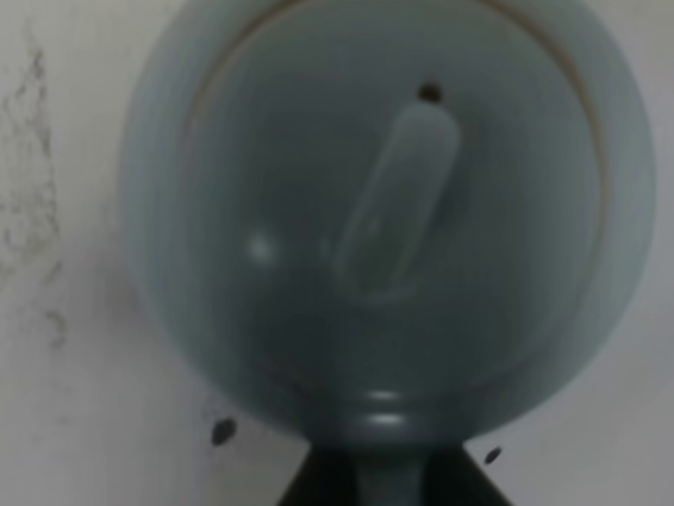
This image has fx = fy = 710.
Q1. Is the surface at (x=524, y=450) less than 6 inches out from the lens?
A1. no

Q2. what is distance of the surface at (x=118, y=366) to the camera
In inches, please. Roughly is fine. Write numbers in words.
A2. nine inches

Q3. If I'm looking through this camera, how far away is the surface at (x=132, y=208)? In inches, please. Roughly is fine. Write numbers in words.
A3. eight inches

